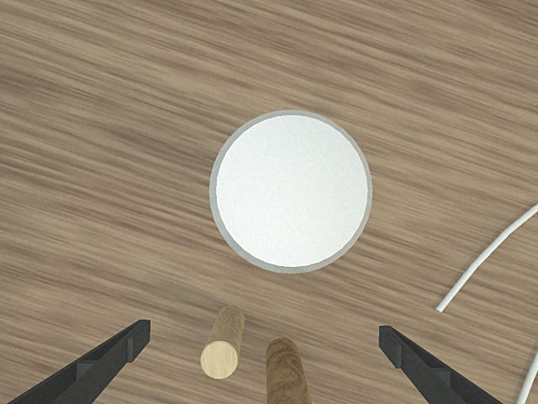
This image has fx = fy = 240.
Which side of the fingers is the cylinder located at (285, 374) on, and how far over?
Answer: right: 14 millimetres
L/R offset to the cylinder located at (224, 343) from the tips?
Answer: left: 26 millimetres
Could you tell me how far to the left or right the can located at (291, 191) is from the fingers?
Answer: right: 11 millimetres
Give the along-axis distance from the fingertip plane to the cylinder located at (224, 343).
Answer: 50 millimetres
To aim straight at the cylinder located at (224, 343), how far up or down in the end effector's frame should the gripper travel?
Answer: down: 33 millimetres
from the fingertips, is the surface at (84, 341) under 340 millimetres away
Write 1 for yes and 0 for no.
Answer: 1
